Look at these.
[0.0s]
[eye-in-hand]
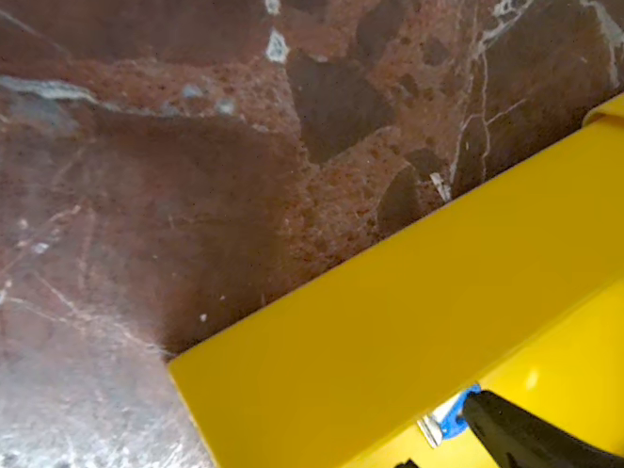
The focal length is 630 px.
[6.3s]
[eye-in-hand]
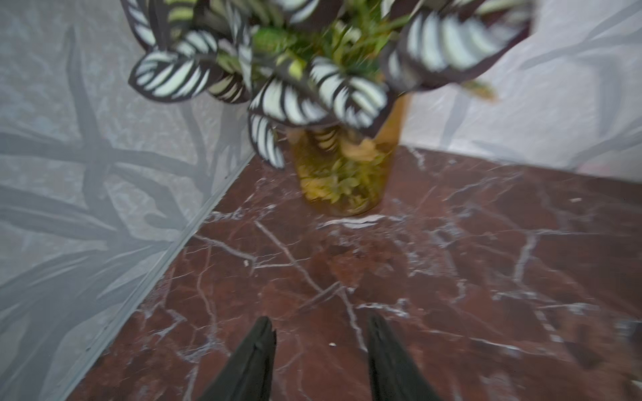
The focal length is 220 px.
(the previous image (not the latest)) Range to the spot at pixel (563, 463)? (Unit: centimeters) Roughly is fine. The depth is 13 cm.
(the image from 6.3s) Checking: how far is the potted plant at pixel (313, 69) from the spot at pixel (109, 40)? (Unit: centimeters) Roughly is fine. 27 cm
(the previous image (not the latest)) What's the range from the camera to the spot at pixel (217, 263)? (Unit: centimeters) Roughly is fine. 16 cm or so.
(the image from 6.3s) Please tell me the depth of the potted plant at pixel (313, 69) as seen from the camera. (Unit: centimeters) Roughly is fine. It's 15 cm away.
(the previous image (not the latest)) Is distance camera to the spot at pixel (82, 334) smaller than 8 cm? No
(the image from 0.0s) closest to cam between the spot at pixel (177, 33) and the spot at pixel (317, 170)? The spot at pixel (177, 33), by the look of it.
